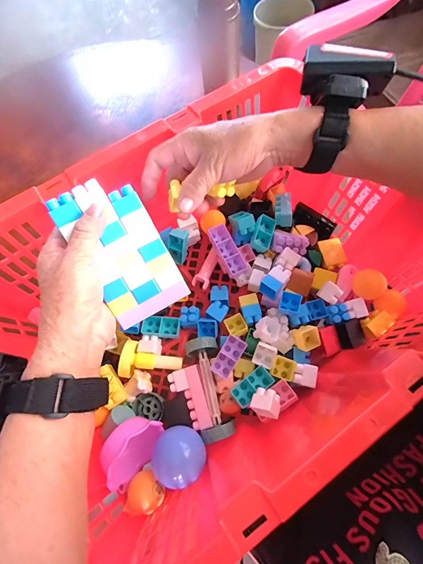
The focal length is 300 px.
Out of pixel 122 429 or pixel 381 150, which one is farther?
pixel 122 429

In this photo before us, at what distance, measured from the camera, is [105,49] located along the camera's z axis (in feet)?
2.117

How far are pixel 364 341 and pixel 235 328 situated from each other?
15.8 centimetres

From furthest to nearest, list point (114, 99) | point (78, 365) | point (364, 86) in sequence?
point (114, 99) > point (364, 86) > point (78, 365)

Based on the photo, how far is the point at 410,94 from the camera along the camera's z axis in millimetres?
661

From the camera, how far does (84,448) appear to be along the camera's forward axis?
21.0cm

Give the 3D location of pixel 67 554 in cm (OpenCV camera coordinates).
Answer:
(-8.3, 15.8, 17.2)

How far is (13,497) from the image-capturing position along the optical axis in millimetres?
170

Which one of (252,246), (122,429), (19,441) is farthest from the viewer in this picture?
(252,246)

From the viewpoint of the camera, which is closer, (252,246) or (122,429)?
(122,429)

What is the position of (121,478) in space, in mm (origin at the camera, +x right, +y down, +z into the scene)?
(-96, 211, 319)

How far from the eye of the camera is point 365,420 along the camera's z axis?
0.216 m

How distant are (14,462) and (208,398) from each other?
20.5 cm

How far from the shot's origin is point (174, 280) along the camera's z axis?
27.8 cm

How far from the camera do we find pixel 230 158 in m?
0.260

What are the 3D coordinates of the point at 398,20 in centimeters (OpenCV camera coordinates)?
(63.7, -89.0, 101.4)

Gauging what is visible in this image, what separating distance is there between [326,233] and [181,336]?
243 millimetres

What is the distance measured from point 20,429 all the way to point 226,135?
0.869 ft

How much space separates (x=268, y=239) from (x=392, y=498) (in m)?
0.296

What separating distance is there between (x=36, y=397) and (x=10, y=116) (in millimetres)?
637

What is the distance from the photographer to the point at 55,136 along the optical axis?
1.851 feet

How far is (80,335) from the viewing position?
0.218 meters

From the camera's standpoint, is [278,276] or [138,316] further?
[278,276]
